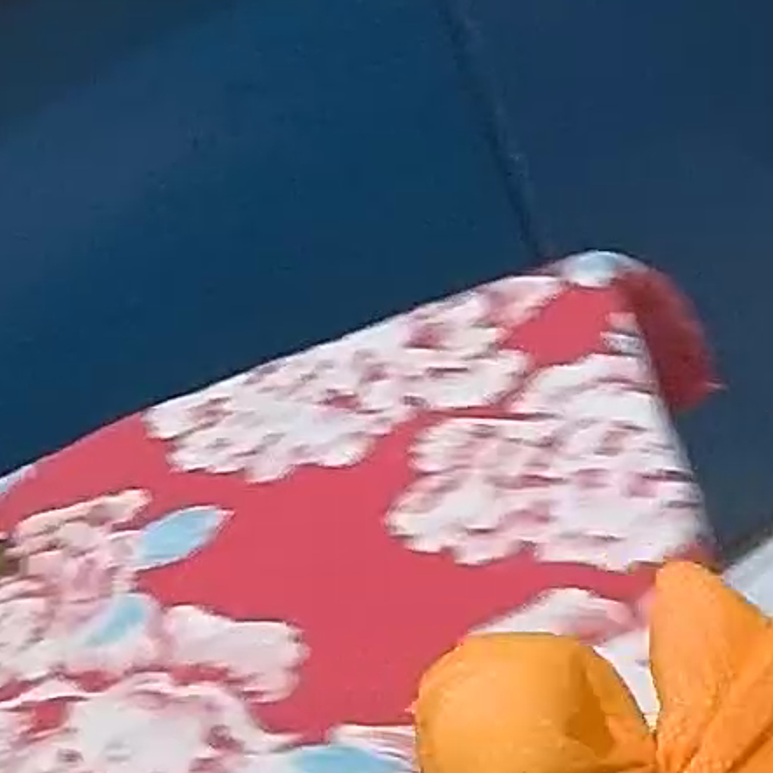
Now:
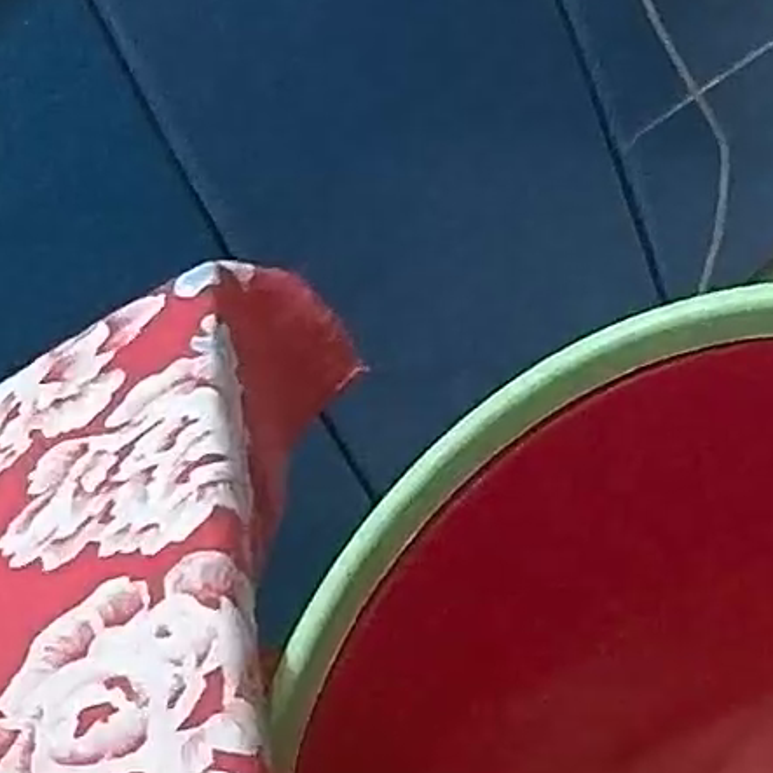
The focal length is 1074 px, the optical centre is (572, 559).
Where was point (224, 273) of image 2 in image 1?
[619, 266]
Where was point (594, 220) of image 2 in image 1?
out of view
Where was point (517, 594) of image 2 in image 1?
out of view
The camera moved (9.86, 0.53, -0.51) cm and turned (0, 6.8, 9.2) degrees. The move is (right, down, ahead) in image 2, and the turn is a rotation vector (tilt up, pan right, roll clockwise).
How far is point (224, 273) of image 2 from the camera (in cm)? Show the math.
In image 1: (619, 266)
Lens distortion: too large to triangulate
Depth ≈ 43.6 cm
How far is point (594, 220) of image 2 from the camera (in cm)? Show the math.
In image 1: out of view, so can't triangulate
Depth ≈ 99.6 cm
